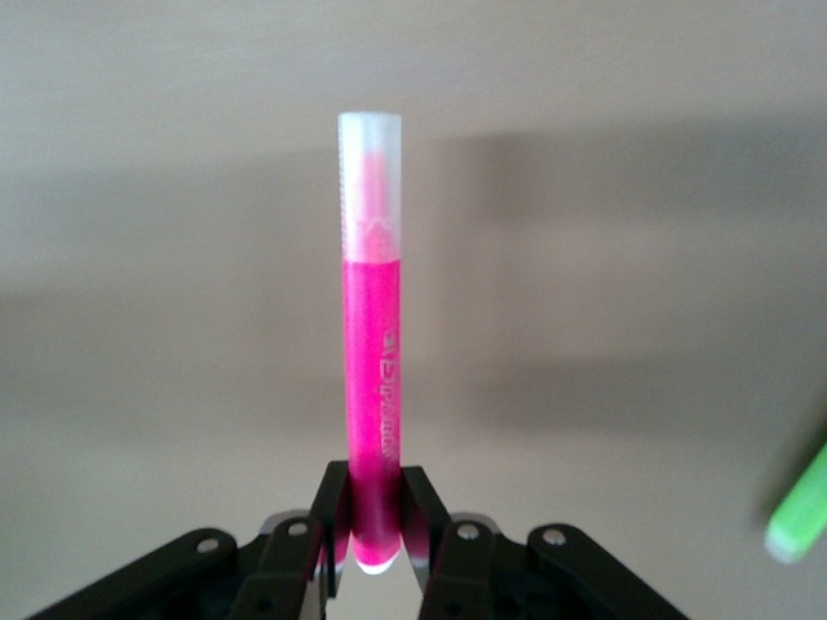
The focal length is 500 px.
(1) Is the width of the magenta-pink pen at pixel (x=368, y=134) above 30 millimetres? Return a boolean.
Solution: False
(2) What is the distance between the camera and the green pen at pixel (x=796, y=526)?
Solution: ~215 millimetres
